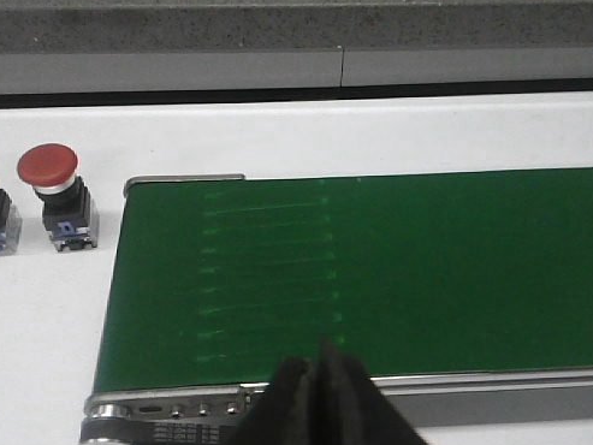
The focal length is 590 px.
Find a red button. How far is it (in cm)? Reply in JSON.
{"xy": [46, 165], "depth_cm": 39.3}
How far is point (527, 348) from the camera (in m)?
0.324
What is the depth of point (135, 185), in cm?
39.2
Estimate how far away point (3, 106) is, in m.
0.547
